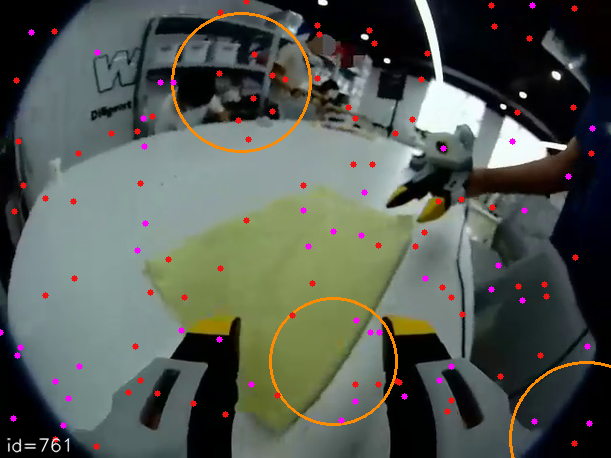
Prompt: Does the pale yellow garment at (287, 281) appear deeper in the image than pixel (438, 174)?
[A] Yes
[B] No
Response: B

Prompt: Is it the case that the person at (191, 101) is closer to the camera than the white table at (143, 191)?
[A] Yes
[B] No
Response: B

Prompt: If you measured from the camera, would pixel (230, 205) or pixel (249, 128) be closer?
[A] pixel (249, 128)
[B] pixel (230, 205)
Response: B

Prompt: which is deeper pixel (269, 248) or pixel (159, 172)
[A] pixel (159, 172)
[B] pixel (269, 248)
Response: A

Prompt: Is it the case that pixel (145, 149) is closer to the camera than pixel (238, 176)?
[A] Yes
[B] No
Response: B

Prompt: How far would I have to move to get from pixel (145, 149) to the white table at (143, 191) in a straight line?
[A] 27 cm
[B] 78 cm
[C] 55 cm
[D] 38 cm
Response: D

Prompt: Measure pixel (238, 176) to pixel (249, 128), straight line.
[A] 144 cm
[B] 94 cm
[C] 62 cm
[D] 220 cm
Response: C

